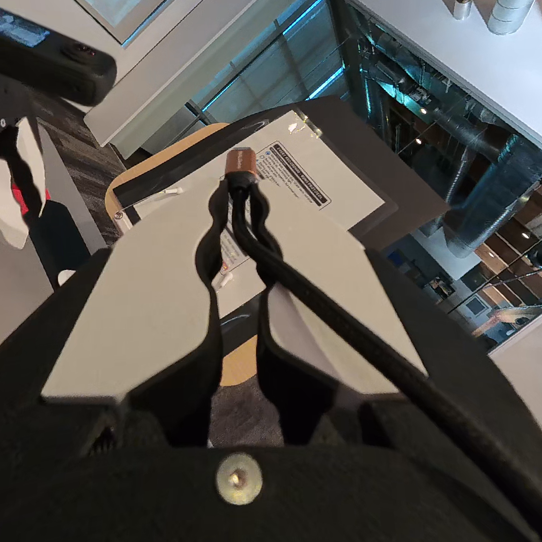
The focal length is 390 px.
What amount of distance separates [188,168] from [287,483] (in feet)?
1.80

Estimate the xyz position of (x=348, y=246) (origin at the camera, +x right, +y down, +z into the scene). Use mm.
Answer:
(19, -7, 99)

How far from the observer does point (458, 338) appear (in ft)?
0.26

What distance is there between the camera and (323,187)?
1.761 feet

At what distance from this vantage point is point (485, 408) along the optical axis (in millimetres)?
69

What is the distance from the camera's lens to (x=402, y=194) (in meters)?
0.60

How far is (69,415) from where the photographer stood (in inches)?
2.53

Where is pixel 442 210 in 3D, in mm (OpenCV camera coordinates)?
(260, -101, 614)

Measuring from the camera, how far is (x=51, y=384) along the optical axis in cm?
6.7

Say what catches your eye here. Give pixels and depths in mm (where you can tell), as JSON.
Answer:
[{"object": "black braided USB-C cable", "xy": [336, 316]}, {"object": "copper-coloured plug", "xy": [240, 160], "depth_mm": 142}]

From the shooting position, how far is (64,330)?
75mm

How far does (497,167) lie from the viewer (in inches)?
166.33
